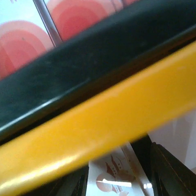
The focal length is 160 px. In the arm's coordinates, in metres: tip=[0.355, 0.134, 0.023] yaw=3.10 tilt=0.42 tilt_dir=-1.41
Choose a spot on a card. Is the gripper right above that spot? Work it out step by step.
Card: at (112, 174)
Going straight down, the gripper lands at: (120, 149)
Gap right in the picture ~ -0.006 m
Gap up in the picture ~ -0.017 m
Picture right, in the arm's axes = (cos(yaw), sin(yaw)) = (cos(3.10), sin(3.10)) = (-0.999, 0.042)
Picture up, in the arm's axes = (-sin(yaw), cos(yaw)) = (-0.042, -0.999)
Move = gap right * picture right + gap up * picture up = -0.006 * (-0.999, 0.042) + (-0.017) * (-0.042, -0.999) = (0.007, 0.017) m
Target = tip + move = (0.355, 0.134) + (0.007, 0.017) = (0.362, 0.151) m
Length of the move = sqrt(0.007**2 + 0.017**2) = 0.018 m
Lined up (within 0.02 m)? 0.018 < 0.02, so yes
